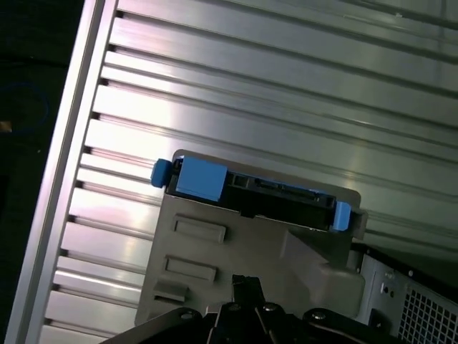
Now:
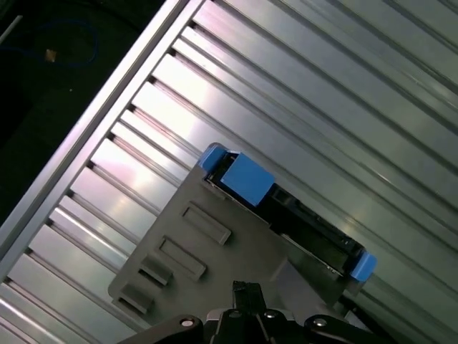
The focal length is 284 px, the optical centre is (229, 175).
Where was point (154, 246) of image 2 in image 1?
[160, 269]
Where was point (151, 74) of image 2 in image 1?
[92, 110]
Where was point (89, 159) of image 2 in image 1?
[68, 213]
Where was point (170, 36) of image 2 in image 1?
[95, 67]
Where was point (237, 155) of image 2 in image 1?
[183, 159]
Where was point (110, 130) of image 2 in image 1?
[76, 179]
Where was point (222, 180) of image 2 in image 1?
[177, 189]
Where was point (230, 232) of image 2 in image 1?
[224, 228]
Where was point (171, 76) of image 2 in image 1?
[113, 105]
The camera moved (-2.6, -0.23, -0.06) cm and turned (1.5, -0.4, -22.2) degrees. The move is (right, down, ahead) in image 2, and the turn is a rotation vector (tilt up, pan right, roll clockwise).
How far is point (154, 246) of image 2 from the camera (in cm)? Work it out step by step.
In image 1: (160, 269)
Lens distortion: small
Corrected for the turn = (160, 269) rotated by (-1.5, 0.4, 22.2) degrees = (130, 244)
Parallax in x = 130 - 154 = -24 px
Pixels from centre = 130 - 229 = -99 px
Depth = (focal length × move right - pixels from centre × move ahead) / parallax = (284 × (-2.6) - (-99) × (-0.06)) / (-24) = (-738.4 - 5.94) / (-24) = -744.34 / (-24) = 31.0 cm
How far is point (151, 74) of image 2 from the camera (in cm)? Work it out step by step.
In image 1: (92, 110)
Lens distortion: small
Corrected for the turn = (92, 110) rotated by (-1.5, 0.4, 22.2) degrees = (128, 72)
Parallax in x = 128 - 151 = -23 px
Pixels from centre = 128 - 229 = -101 px
Depth = (focal length × move right - pixels from centre × move ahead) / parallax = (284 × (-2.6) - (-101) × (-0.06)) / (-23) = (-738.4 - 6.06) / (-23) = -744.46 / (-23) = 32.4 cm
